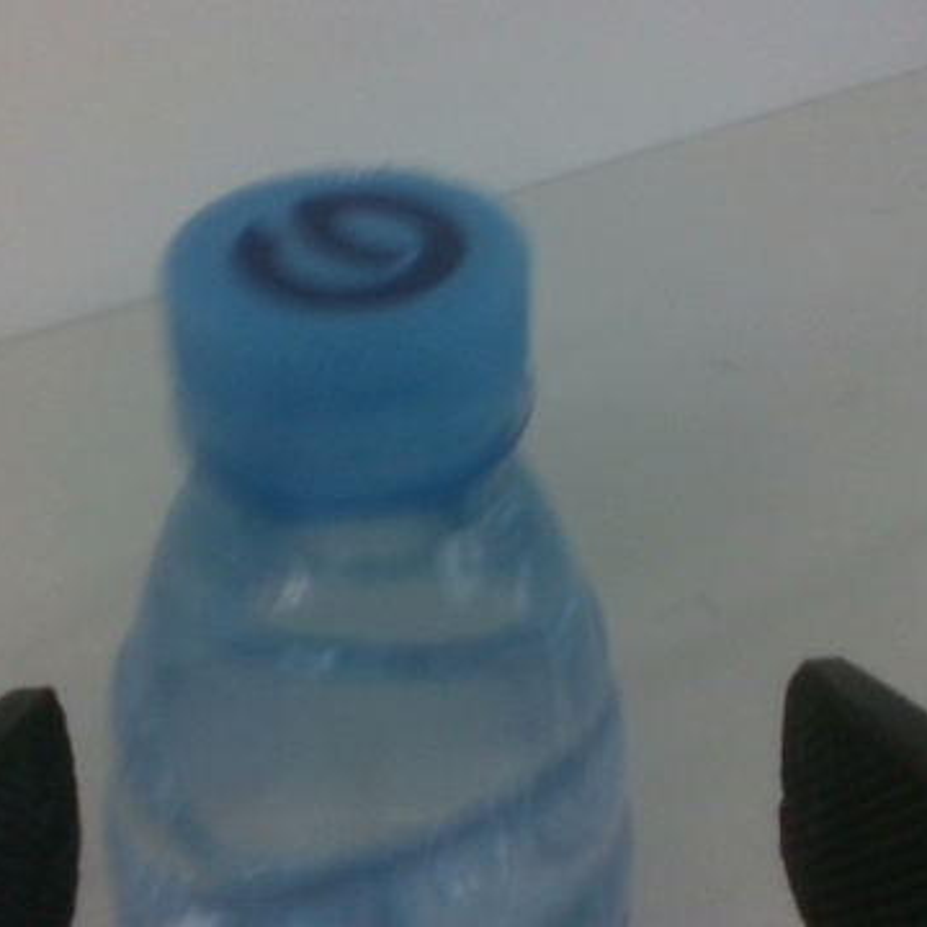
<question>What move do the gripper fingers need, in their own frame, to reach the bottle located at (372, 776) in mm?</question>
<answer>left 9; down 86; forward 117</answer>
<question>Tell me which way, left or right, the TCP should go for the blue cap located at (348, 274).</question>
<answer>left</answer>
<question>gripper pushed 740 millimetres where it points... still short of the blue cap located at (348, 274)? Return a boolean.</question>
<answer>False</answer>
